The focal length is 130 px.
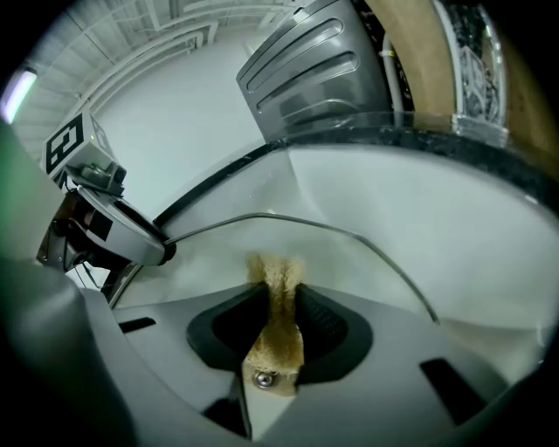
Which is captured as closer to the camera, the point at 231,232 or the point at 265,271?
the point at 265,271

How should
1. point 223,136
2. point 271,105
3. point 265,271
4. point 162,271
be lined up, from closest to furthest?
1. point 265,271
2. point 162,271
3. point 271,105
4. point 223,136

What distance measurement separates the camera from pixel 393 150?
0.225 feet

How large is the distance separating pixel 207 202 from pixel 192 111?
0.52m

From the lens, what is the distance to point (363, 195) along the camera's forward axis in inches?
4.48

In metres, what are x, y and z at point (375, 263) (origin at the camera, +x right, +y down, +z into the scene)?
(0.108, 0.048, 0.130)

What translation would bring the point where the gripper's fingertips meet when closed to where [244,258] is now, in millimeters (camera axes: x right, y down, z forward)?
(-44, -2, 65)

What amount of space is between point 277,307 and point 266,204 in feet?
0.45

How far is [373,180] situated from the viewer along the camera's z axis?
0.10m

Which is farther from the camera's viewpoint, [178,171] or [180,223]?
[178,171]

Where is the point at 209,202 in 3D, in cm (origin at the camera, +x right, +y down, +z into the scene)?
(-10.0, -2.7, 17.0)

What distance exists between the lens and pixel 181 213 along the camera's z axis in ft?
0.51

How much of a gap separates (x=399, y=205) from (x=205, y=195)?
0.709ft

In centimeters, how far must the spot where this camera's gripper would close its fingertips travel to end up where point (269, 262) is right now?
1.9

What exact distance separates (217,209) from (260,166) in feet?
0.29

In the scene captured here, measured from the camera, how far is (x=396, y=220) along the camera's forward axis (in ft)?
0.30

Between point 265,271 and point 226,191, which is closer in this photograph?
point 265,271

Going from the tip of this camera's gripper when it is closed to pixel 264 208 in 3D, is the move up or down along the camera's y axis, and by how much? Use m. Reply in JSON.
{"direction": "up", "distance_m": 0.073}

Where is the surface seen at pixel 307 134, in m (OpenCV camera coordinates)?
(0.028, -0.093, 0.126)

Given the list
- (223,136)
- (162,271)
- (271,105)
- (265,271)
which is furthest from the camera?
(223,136)

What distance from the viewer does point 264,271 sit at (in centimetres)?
11.4

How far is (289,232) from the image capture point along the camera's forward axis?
0.19m

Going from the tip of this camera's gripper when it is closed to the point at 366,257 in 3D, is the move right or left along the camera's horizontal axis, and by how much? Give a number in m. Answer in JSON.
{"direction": "right", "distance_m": 0.109}

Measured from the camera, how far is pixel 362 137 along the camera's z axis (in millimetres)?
80

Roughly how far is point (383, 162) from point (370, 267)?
0.383ft

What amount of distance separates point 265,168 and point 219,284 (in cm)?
17.4

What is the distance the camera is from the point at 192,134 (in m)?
0.39
